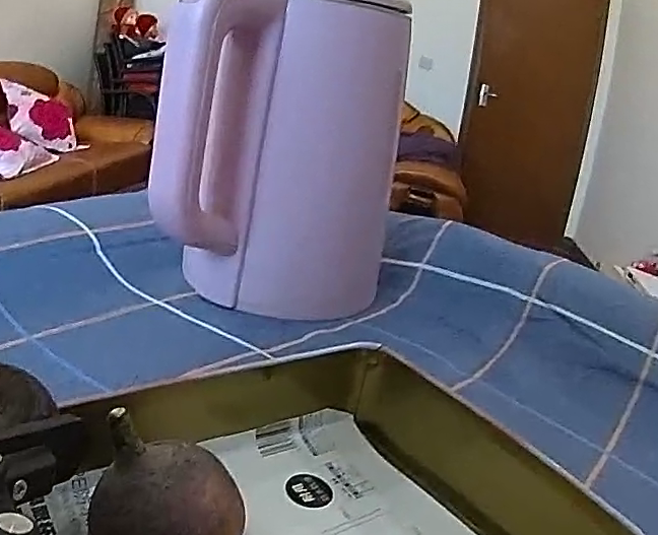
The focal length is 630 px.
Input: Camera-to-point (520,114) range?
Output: 4127 millimetres
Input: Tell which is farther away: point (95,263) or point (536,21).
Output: point (536,21)
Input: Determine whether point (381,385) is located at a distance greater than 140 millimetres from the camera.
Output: yes
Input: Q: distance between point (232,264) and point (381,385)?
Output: 153 millimetres
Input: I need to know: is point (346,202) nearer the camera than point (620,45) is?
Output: yes
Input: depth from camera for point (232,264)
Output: 387 millimetres
